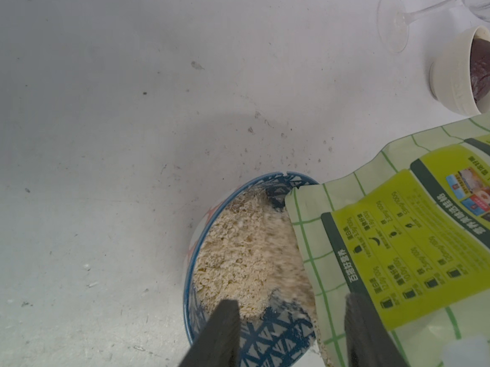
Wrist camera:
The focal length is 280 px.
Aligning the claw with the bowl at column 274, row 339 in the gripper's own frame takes 0.1 centimeters left and 10.7 centimeters down.
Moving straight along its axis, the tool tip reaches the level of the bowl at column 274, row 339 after 5.3 centimeters.
